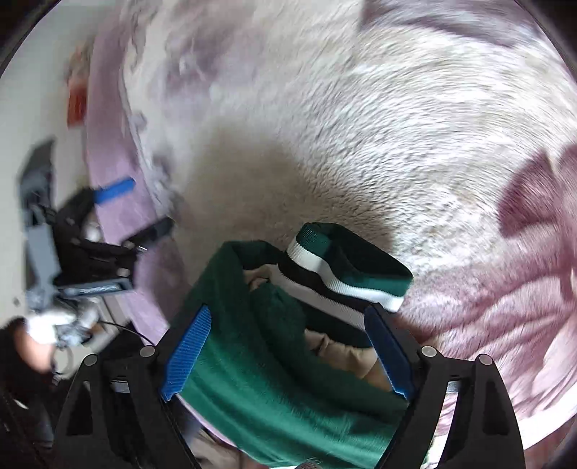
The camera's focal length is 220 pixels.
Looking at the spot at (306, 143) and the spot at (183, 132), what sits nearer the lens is the spot at (306, 143).
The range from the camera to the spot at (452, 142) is 9.9 cm.
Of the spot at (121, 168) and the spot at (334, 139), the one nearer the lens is the spot at (334, 139).
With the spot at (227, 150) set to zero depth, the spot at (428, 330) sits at -2.8 cm.
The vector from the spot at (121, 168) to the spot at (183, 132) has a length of 17.7 cm.
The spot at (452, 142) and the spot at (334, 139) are 8.0 cm apart.
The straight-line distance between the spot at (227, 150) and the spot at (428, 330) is 23.1 cm.
